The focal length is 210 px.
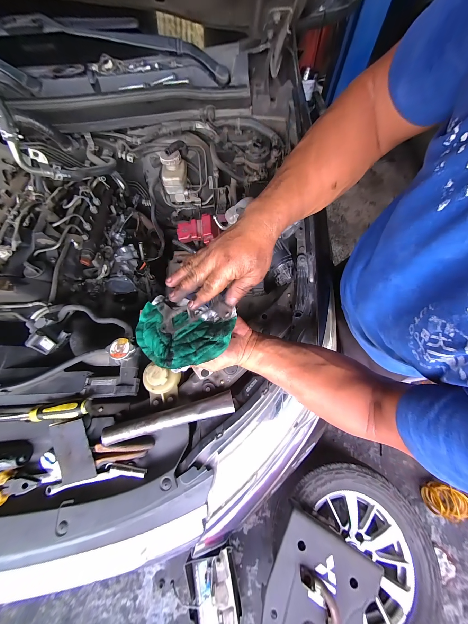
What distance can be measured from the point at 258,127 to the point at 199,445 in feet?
2.796

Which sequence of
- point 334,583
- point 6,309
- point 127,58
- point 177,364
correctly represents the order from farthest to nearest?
point 334,583
point 127,58
point 6,309
point 177,364

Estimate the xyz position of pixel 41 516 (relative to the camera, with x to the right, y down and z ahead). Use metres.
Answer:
(-0.335, 0.356, 0.359)

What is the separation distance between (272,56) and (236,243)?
64.3 cm

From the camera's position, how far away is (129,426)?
0.385m

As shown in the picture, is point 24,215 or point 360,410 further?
point 24,215

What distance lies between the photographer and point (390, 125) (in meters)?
0.252

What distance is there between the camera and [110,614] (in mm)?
1050

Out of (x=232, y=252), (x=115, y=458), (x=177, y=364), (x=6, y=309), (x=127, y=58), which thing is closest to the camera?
(x=232, y=252)

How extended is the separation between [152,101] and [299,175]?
0.539 m

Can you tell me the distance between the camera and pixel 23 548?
1.149 ft

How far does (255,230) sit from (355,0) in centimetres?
103.7

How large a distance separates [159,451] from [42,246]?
558mm

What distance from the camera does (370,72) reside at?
23.9 centimetres

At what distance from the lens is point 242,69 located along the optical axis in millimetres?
546

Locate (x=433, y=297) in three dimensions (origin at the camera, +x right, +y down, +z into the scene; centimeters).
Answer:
(19.7, -1.4, 20.3)

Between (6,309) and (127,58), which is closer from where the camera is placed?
(6,309)

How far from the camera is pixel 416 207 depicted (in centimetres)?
21.0

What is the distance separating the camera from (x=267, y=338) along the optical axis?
0.353 m

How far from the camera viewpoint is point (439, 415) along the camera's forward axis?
19.9 cm

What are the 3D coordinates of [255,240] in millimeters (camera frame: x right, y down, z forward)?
(28, -93, 268)

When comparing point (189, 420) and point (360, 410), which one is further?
point (189, 420)

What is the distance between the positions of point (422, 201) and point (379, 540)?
1521 mm
